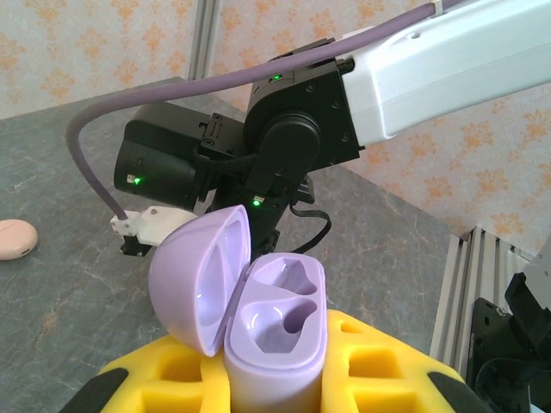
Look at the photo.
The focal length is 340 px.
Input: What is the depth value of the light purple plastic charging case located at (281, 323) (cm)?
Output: Around 7.4 centimeters
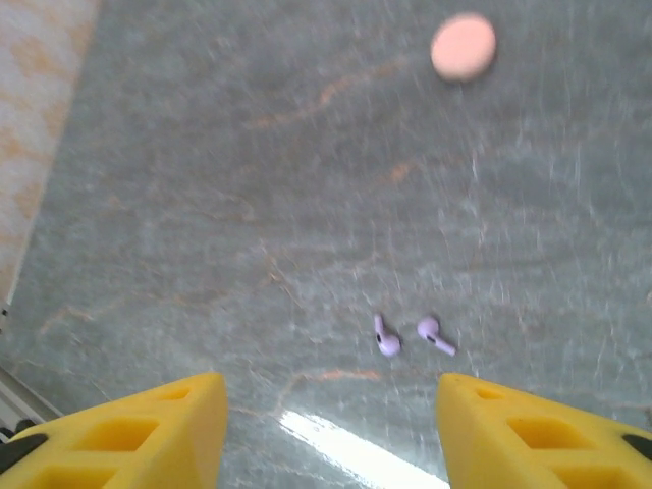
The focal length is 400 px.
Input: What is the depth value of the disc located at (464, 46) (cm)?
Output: Around 30.9 centimeters
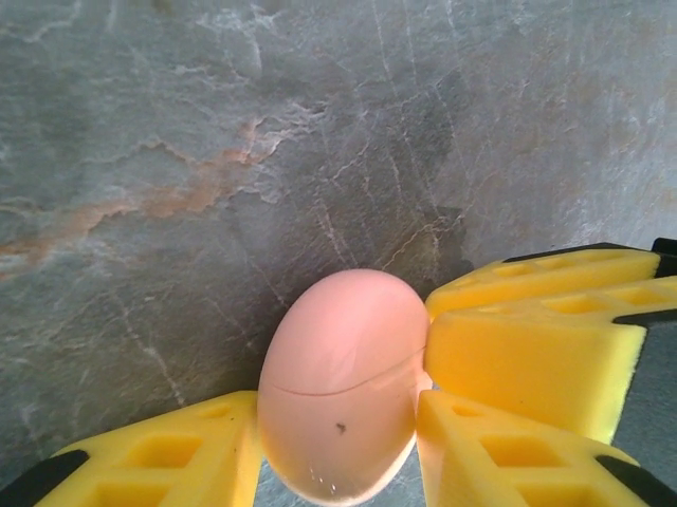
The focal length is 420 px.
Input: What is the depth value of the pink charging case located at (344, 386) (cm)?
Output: Around 7.4 centimeters
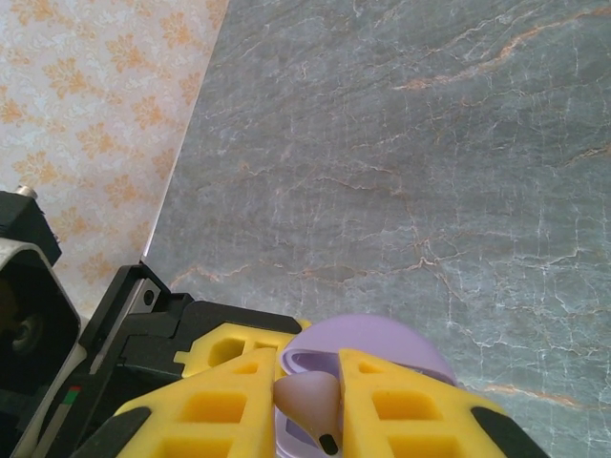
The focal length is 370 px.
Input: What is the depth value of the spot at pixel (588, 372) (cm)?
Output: Around 22.9 centimeters
